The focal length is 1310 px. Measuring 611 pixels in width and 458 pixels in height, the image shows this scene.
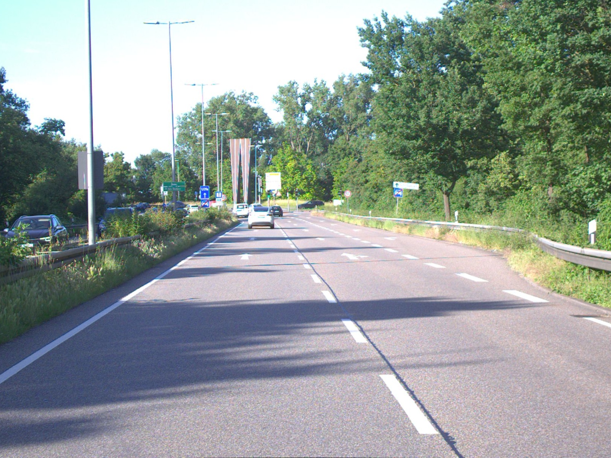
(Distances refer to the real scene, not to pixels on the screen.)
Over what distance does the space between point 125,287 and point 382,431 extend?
16248 millimetres

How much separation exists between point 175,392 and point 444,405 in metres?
2.18

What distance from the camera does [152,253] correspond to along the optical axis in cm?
3345

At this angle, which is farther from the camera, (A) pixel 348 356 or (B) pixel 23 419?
(A) pixel 348 356

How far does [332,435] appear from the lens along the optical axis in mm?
8818

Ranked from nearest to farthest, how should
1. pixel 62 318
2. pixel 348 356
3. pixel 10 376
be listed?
pixel 10 376 → pixel 348 356 → pixel 62 318

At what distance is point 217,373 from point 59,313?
668cm

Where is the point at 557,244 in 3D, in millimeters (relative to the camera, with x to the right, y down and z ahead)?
(5684, 353, 29529)

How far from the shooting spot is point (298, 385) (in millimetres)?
10985

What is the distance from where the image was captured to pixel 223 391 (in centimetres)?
1063

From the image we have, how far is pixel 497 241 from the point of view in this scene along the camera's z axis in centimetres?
4606

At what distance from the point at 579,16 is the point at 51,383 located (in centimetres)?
2710

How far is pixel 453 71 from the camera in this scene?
222 ft

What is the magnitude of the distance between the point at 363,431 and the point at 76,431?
192cm

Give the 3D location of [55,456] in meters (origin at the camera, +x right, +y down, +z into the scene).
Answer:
(-1.52, 1.38, 7.98)

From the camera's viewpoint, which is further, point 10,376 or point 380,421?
point 10,376

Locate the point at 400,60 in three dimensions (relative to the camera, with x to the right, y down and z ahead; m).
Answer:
(4.92, -8.73, 68.07)

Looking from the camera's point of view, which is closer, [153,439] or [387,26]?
[153,439]

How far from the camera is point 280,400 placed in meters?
10.2

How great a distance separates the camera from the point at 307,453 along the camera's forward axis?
809cm

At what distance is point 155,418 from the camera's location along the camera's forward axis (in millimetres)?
9364

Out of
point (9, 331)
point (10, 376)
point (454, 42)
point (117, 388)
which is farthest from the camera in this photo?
point (454, 42)

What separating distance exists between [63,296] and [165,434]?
10.3m
